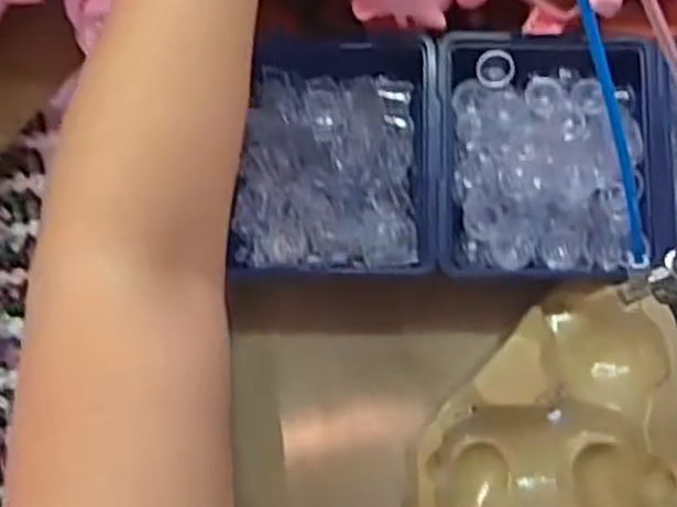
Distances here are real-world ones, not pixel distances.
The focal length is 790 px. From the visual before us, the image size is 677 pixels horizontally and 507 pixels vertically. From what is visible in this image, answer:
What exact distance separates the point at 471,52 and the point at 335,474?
0.938 ft

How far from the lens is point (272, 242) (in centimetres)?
51.4

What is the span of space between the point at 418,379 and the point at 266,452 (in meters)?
0.11

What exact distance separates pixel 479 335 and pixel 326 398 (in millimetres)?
111

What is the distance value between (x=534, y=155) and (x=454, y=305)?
4.66 inches

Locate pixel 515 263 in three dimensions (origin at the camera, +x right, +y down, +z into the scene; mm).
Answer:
(114, 6, 504)

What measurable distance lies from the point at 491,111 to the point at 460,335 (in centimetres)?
15.3

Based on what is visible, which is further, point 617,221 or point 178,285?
point 617,221

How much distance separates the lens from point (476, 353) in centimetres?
52.8

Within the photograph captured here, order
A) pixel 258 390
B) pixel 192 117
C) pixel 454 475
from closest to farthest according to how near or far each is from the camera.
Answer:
pixel 192 117, pixel 454 475, pixel 258 390

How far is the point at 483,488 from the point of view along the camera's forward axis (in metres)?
0.49

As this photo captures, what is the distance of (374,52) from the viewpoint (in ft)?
1.84

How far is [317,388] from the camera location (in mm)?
538

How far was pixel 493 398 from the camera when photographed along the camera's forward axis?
47.9cm

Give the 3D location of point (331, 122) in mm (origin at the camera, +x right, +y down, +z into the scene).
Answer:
(-4, -91, 546)

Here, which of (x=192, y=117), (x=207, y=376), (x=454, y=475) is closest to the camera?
(x=207, y=376)

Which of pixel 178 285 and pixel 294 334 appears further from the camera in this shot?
pixel 294 334

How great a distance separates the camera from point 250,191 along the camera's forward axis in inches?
20.58

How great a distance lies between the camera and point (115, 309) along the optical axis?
0.28 m

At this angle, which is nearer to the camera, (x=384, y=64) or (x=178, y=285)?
(x=178, y=285)

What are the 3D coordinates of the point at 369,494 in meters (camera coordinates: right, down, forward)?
(0.019, 0.149, 0.493)

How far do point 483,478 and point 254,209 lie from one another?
22.4 cm

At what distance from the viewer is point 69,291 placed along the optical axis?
279mm
